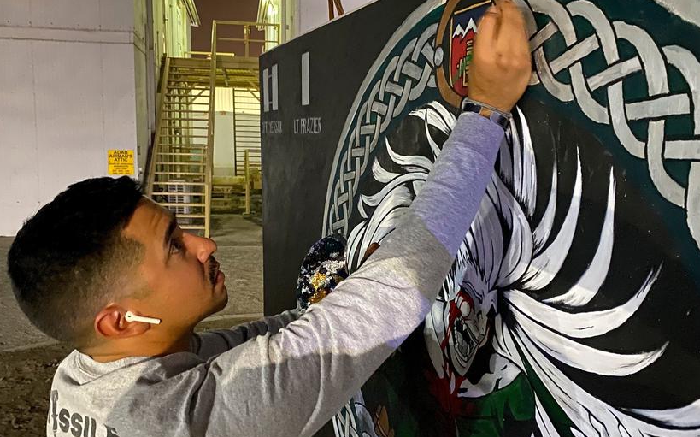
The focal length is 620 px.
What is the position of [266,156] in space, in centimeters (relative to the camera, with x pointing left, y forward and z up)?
(36, 270, 27)

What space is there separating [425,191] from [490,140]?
0.14m

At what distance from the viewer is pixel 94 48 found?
9615 millimetres

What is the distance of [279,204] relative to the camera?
2.52 m

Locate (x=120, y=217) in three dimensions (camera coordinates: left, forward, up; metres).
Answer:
(0.41, 1.10, 0.00)

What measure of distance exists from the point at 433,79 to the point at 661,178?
2.10ft

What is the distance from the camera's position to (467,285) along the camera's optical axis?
1.30 metres

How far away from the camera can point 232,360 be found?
103cm

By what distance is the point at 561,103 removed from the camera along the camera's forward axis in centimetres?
99

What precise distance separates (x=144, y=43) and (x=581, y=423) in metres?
10.8

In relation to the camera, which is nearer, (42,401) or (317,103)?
(317,103)

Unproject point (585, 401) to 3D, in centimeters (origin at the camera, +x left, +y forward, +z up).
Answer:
(-36, 95, -28)

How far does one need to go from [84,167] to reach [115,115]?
3.14ft

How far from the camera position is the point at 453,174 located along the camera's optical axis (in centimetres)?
108

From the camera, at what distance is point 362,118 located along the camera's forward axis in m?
1.76

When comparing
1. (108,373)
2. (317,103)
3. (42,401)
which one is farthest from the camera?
(42,401)

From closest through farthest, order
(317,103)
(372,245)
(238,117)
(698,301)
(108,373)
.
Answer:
1. (698,301)
2. (108,373)
3. (372,245)
4. (317,103)
5. (238,117)

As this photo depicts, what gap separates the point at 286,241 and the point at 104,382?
141 cm

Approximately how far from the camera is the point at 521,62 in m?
1.04

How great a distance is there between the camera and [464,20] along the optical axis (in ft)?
4.05

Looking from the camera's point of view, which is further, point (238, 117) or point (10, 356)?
point (238, 117)

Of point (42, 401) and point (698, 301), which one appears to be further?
point (42, 401)

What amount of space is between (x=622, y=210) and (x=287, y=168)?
5.43 ft
